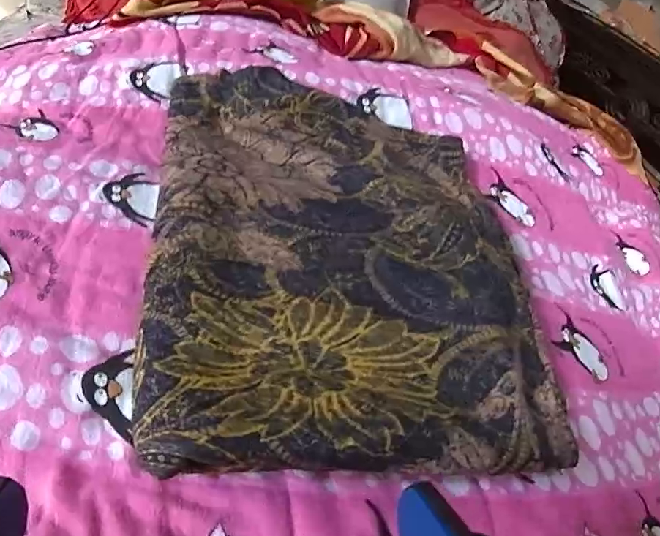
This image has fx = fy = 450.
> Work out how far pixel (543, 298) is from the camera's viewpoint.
29.2 cm.
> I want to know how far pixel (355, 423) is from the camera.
16.2 cm.
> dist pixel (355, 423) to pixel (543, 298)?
19.7 cm.
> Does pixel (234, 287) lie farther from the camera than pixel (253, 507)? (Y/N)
Y.
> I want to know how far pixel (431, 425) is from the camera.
17.1 cm.
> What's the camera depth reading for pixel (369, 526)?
15.5 cm.
